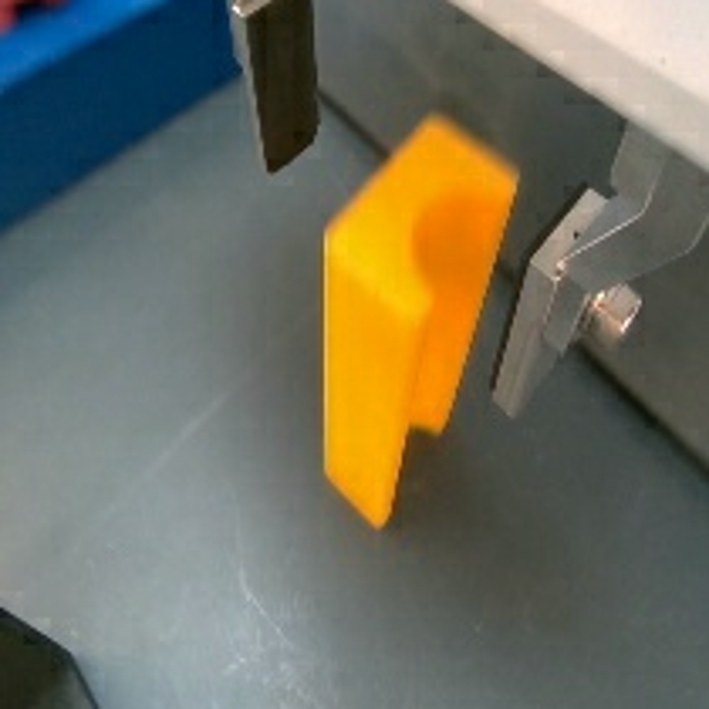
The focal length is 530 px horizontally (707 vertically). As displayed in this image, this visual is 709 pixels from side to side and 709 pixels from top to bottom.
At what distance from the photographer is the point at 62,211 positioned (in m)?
0.261

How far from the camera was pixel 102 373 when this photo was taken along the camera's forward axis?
22.3 centimetres

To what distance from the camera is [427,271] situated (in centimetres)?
15.5

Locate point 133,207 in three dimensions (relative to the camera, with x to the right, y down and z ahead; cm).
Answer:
(-11.0, -5.5, 26.3)

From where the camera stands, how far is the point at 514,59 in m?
0.239

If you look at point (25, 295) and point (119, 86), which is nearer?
point (25, 295)

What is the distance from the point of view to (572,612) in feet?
0.620

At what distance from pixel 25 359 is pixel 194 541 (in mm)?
100

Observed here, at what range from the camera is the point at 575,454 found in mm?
216

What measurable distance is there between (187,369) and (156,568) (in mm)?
64

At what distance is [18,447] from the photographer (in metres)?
0.208

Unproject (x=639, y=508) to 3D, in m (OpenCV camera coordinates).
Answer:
(0.114, 0.046, 0.207)

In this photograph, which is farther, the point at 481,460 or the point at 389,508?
the point at 481,460

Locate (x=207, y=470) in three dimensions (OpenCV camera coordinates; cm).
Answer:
(-5.7, 3.4, 20.7)

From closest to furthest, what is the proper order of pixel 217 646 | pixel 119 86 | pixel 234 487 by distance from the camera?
pixel 217 646 < pixel 234 487 < pixel 119 86

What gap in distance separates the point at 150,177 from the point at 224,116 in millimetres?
50

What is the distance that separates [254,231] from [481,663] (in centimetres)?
17.5

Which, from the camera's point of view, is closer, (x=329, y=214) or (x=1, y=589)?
(x=1, y=589)

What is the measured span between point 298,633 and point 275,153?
0.396 ft

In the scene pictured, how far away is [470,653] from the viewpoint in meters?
0.182

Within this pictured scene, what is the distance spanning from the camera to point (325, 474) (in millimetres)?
208

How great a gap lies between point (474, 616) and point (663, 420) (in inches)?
4.02

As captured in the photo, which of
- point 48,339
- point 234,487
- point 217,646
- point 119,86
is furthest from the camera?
point 119,86
